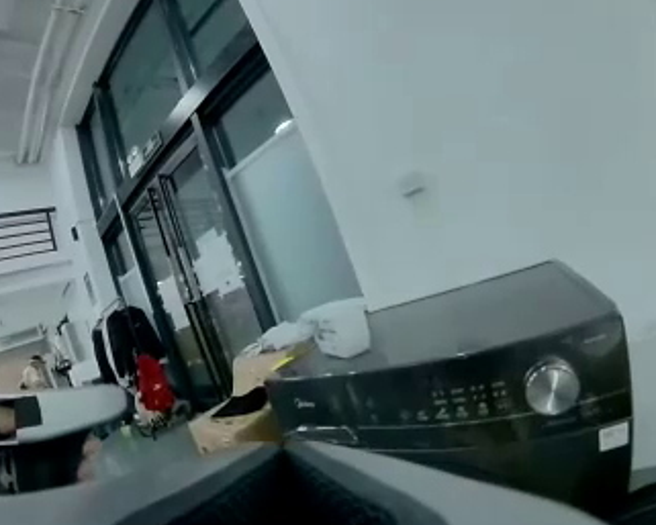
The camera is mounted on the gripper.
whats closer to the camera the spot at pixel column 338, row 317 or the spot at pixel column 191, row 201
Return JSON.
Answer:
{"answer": "spot at pixel column 338, row 317"}
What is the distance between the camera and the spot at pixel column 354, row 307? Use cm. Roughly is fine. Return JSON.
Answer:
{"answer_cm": 54}
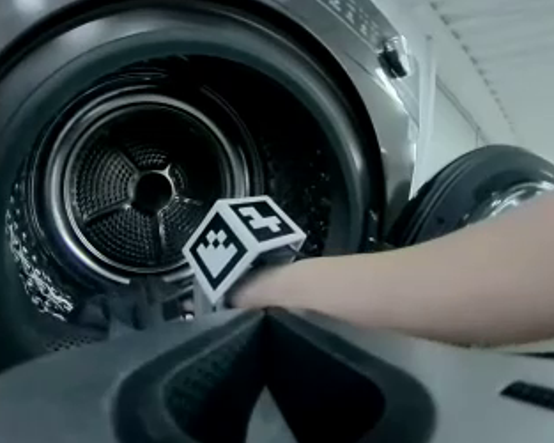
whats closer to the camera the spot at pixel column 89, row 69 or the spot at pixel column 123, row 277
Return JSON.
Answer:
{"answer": "spot at pixel column 89, row 69"}
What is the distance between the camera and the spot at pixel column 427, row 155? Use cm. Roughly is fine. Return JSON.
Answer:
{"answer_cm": 219}
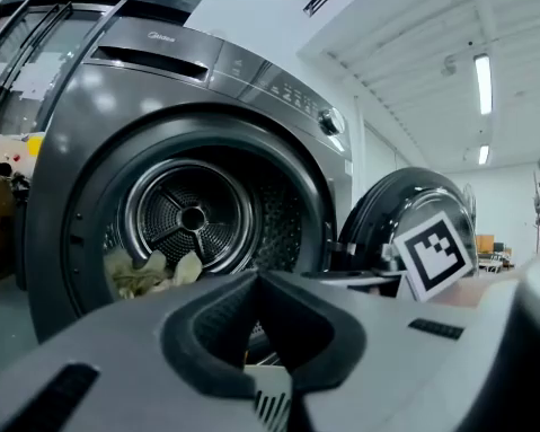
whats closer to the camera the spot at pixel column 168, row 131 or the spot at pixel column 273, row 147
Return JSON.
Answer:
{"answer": "spot at pixel column 168, row 131"}
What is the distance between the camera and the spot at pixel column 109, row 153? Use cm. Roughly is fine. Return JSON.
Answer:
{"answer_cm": 15}
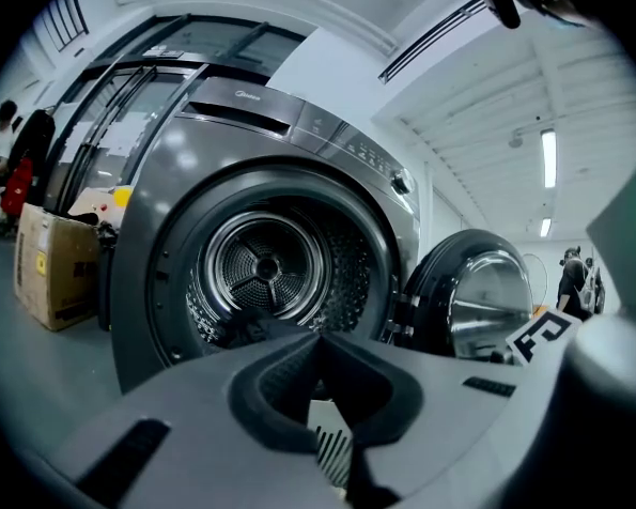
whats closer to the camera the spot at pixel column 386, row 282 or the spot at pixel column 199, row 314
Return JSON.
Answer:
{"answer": "spot at pixel column 386, row 282"}
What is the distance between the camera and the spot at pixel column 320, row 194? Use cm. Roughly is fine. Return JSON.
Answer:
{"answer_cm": 27}
